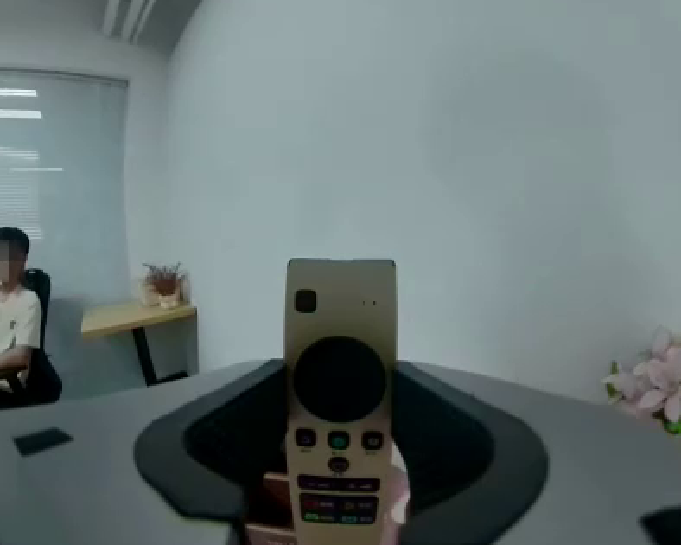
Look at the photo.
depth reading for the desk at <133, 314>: 1241 millimeters.
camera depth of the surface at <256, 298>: 833 millimeters.
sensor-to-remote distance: 108 millimeters.
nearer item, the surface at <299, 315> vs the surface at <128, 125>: The surface at <299, 315>.
